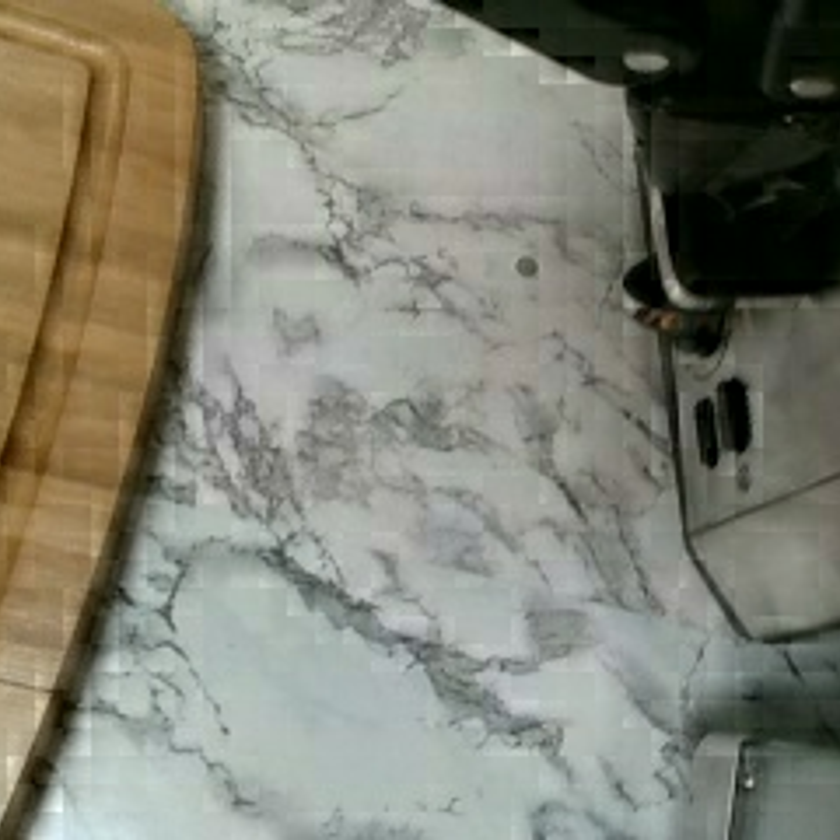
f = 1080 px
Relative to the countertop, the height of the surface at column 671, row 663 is 0 centimetres.
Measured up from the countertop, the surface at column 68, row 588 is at 2 centimetres.
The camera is 27 centimetres above the countertop.
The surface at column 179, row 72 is 2 centimetres above the countertop.
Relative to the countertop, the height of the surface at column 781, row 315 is 9 centimetres.
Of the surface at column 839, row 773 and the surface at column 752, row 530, the surface at column 839, row 773 is higher.
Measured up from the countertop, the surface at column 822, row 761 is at 9 centimetres.
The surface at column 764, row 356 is 8 centimetres above the countertop.
